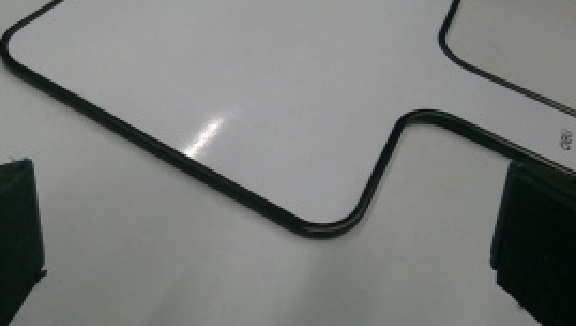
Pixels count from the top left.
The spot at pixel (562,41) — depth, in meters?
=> 0.264 m, roughly.
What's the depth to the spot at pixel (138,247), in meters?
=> Approximately 0.142 m.
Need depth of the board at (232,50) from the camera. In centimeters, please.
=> 20.3 cm or so.
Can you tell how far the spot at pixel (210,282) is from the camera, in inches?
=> That's 5.5 in.
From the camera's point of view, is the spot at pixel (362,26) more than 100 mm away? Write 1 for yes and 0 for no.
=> 1
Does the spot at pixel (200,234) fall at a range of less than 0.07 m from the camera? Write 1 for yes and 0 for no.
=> 0
